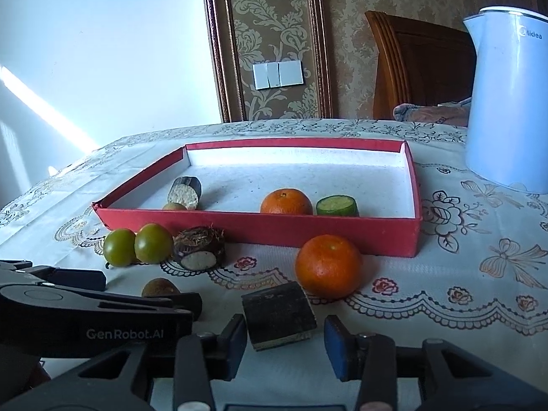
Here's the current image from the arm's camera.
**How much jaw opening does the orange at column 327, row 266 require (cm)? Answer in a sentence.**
The orange at column 327, row 266 is roughly 4.2 centimetres across.

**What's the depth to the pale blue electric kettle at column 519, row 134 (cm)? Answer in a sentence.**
The camera is separated from the pale blue electric kettle at column 519, row 134 by 27.4 centimetres.

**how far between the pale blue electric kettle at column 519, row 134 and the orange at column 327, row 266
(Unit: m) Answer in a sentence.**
The Euclidean distance from the pale blue electric kettle at column 519, row 134 to the orange at column 327, row 266 measures 0.306 metres.

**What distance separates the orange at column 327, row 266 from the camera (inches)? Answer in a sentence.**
The distance from the camera to the orange at column 327, row 266 is 7.2 inches.

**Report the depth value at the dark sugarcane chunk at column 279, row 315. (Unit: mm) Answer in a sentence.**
The camera sees the dark sugarcane chunk at column 279, row 315 at a depth of 136 millimetres.

